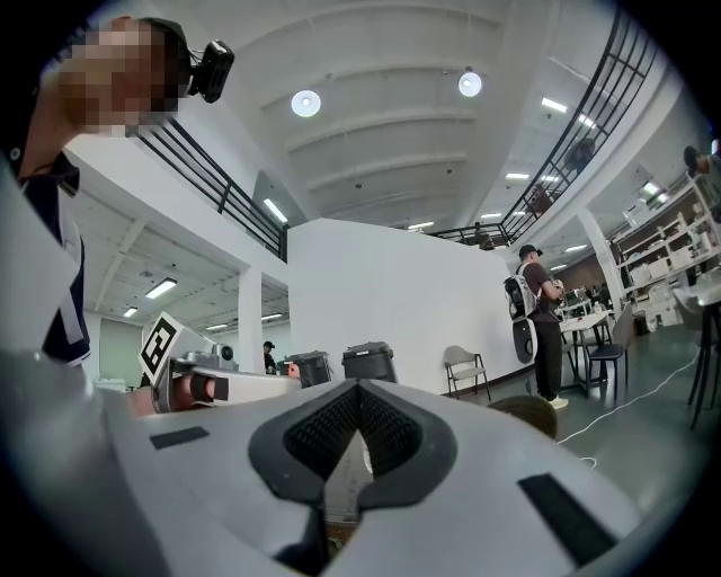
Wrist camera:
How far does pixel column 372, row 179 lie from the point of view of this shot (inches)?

About 187.0 inches.

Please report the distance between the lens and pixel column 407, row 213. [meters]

About 6.397 meters.

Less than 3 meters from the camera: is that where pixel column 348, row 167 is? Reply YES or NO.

NO.

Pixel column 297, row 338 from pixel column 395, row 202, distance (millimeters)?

About 5650 millimeters.

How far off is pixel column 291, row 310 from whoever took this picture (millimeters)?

About 2737 millimeters.

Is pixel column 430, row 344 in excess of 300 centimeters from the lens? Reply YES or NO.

NO.

